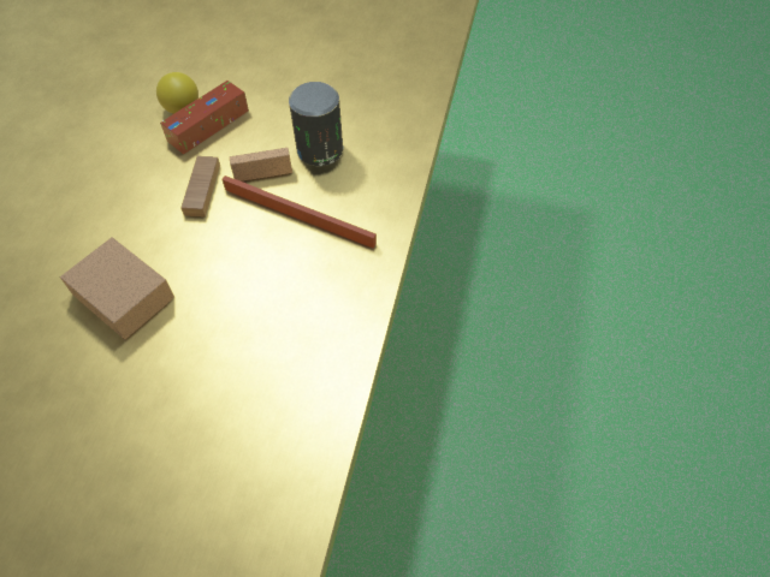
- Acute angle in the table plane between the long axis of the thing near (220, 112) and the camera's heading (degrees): 43°
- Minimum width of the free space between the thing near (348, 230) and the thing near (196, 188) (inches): 0.7 inches
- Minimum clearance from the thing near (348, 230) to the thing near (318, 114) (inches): 3.5 inches
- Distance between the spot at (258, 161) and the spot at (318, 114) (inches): 4.8 inches
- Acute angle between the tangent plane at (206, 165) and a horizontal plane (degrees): 0°
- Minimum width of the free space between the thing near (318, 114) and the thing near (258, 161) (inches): 0.6 inches
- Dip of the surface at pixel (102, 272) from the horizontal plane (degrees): 0°
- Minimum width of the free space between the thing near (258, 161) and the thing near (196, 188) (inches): 1.0 inches
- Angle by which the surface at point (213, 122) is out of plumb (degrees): 0°
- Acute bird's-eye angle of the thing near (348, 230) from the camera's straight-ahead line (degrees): 63°
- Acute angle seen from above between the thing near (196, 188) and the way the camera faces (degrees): 5°
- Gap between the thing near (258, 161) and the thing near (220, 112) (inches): 3.6 inches
